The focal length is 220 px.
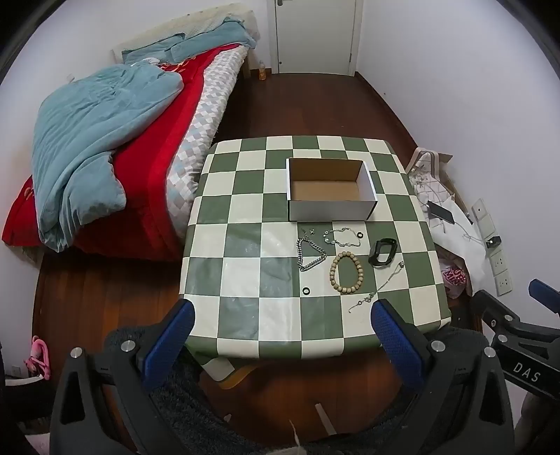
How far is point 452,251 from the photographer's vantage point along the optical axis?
602mm

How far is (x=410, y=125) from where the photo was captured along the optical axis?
3.698 ft

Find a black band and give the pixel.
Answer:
(382,252)

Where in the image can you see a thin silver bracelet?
(341, 238)

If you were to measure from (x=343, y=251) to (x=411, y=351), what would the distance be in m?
0.348

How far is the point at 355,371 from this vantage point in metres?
0.653

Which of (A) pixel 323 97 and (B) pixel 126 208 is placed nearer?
(B) pixel 126 208

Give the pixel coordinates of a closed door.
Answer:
[315, 35]

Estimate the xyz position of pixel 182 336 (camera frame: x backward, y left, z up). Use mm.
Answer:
(-89, 49, -48)

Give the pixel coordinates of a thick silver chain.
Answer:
(310,252)

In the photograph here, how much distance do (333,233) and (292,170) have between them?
168 millimetres

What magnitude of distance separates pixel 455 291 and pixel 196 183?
1047 mm

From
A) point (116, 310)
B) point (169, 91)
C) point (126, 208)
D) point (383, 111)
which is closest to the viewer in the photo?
point (126, 208)

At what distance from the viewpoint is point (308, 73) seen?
1820 mm

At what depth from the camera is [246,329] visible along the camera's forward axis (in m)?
0.347

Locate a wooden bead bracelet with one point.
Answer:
[347, 273]

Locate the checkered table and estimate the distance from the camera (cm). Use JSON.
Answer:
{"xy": [245, 280], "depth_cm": 39.0}

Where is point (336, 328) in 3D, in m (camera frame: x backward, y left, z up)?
(-0.344, -0.096, -0.158)

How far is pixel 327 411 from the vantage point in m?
0.585

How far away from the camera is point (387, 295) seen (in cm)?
36.5

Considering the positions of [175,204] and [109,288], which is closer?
[175,204]

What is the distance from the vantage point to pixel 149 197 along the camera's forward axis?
1.550 feet

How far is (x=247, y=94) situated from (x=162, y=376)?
2.019 m
